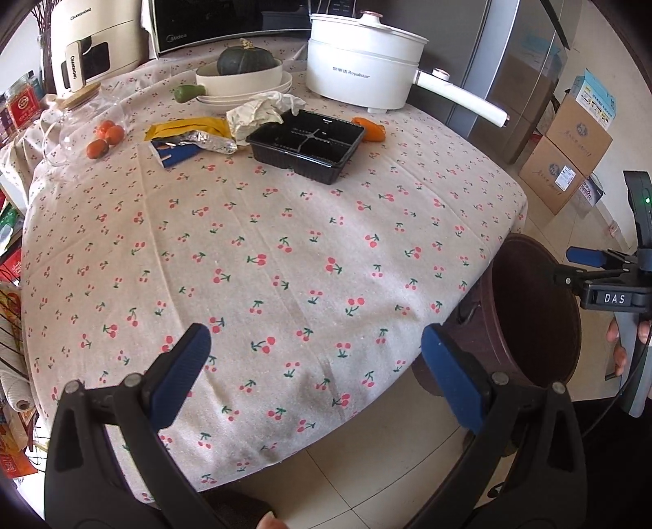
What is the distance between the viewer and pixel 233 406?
0.473ft

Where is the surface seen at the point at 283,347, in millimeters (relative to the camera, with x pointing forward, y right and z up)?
(176, -24, -68)

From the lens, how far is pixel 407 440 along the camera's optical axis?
0.38 metres

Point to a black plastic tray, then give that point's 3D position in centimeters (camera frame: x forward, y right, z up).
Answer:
[306,142], at (26.9, -1.0, 13.1)

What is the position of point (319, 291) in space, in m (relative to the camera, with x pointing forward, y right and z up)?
(0.204, 0.004, -0.029)

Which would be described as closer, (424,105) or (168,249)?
(168,249)

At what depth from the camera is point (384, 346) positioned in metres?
0.18

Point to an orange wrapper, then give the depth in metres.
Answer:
[368,128], 0.310 metres

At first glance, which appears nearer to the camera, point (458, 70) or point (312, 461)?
point (312, 461)

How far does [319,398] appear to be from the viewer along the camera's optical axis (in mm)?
162

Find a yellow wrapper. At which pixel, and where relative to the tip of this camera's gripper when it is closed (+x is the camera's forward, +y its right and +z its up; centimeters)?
[183,126], offset (13.2, -17.2, 20.4)

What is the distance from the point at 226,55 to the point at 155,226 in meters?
0.30

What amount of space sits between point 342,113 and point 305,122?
111 mm

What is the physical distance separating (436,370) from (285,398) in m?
0.11

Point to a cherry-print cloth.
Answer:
[265, 252]

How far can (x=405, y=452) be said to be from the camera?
1.197ft

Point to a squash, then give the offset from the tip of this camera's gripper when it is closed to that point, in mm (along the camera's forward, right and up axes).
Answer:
[241, 68], offset (171, -117, 330)

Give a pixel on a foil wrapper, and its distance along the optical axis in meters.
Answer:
(203, 140), 0.270 meters

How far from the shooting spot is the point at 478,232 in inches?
9.83

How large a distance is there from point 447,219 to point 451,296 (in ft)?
0.32

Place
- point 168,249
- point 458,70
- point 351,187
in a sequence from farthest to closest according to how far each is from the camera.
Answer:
point 458,70, point 351,187, point 168,249

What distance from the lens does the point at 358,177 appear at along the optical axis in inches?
10.96

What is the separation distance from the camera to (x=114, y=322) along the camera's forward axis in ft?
0.53
